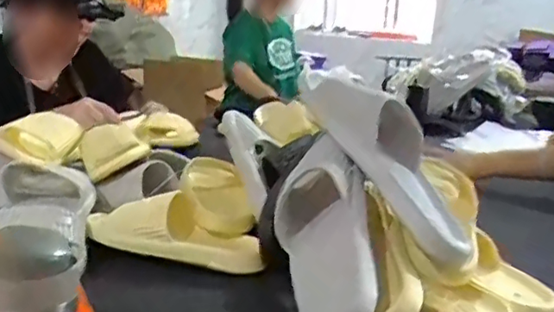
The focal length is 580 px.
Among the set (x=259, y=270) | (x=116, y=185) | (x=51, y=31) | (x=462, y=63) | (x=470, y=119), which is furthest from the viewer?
(x=470, y=119)

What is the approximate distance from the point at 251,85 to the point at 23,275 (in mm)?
1466

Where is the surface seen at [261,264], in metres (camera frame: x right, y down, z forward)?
(-0.018, 0.127, 0.677)

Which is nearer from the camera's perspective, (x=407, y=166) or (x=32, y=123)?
(x=407, y=166)

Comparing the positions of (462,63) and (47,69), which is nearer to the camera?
(47,69)

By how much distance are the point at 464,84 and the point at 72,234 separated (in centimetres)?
134.3

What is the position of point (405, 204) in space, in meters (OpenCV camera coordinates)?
(0.134, 0.051, 0.605)

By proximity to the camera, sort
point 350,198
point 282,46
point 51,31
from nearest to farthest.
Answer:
point 350,198, point 51,31, point 282,46

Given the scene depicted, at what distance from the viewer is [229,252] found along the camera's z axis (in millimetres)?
689

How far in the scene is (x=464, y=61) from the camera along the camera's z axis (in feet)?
5.611

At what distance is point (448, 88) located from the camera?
6.201 feet

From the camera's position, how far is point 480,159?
3.713 ft

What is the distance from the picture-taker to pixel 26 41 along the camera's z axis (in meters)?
1.331

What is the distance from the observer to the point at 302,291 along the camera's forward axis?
1.923 feet

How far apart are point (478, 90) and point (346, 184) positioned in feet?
4.227

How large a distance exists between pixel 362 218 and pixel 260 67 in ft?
5.268

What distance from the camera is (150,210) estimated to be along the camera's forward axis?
722mm

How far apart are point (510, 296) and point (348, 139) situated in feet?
0.839

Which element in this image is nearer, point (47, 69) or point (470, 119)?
point (47, 69)

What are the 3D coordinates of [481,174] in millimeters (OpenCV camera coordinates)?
(425, 38, 1196)

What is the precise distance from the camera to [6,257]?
43.2 cm

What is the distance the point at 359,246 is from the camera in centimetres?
56.4

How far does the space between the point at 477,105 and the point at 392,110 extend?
1324mm
